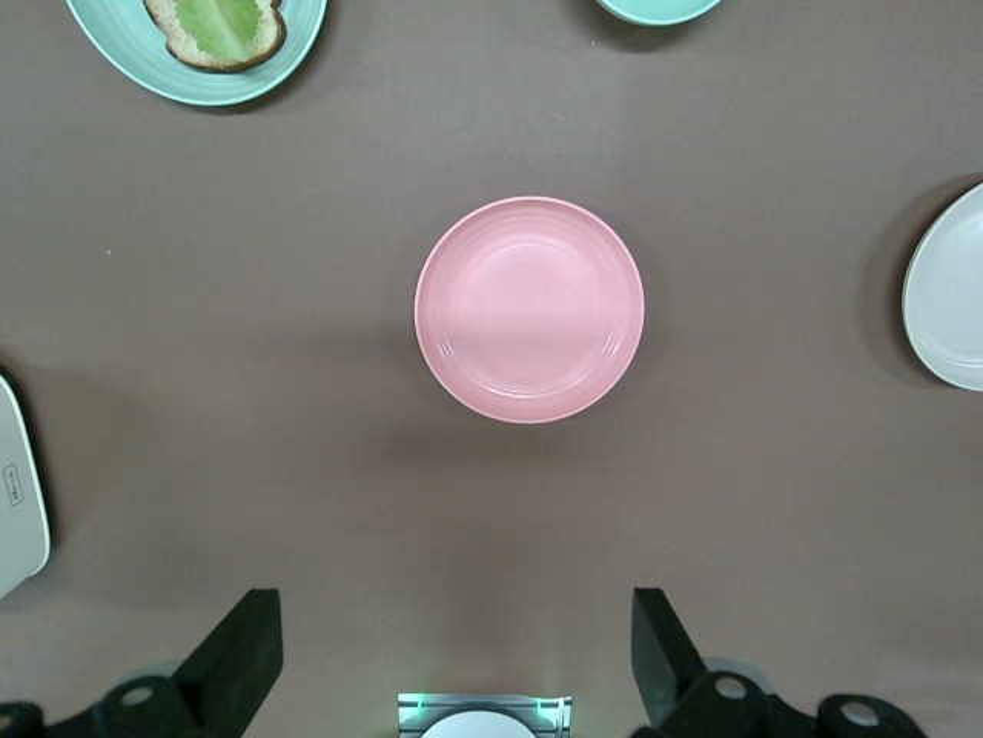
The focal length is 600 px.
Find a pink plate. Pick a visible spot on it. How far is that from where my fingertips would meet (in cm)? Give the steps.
Where the fingertips would meet: pixel (458, 600), depth ≈ 16.4 cm
Pink plate: pixel (530, 303), depth ≈ 53.5 cm
Forward = object depth − fingertip depth = 53.5 − 16.4 = 37.1 cm
Right of the fingertips ≈ 4.1 cm
Down from the fingertips ≈ -12.7 cm
Straight-line distance = √(forward² + right² + down²) = √(37.1² + 4.1² + (-12.7)²) = 39.4 cm
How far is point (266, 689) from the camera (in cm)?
13.9
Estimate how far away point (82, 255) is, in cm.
51.4
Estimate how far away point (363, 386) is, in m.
0.555
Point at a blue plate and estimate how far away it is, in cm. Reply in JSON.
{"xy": [120, 29], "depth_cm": 45.5}
